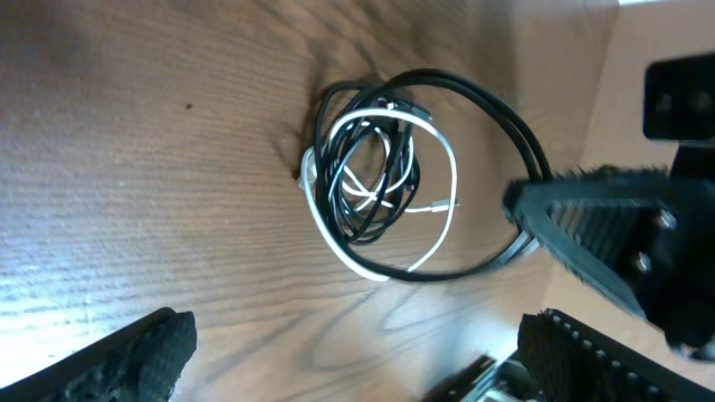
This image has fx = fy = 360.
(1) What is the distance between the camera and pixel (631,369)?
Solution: Estimated at 6.6 cm.
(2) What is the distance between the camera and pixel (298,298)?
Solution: Estimated at 26.9 cm.
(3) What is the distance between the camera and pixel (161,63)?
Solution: Estimated at 16.7 cm.
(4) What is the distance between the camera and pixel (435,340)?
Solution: Estimated at 47.0 cm.
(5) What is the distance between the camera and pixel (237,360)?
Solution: Estimated at 23.9 cm.
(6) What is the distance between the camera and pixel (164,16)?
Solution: Estimated at 16.3 cm.
